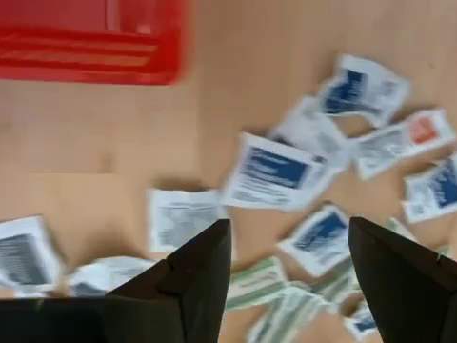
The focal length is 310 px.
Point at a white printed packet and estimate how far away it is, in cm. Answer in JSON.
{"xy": [366, 91], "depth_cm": 17.6}
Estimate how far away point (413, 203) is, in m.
0.215
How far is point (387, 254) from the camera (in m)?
0.078
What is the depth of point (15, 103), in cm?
15.1
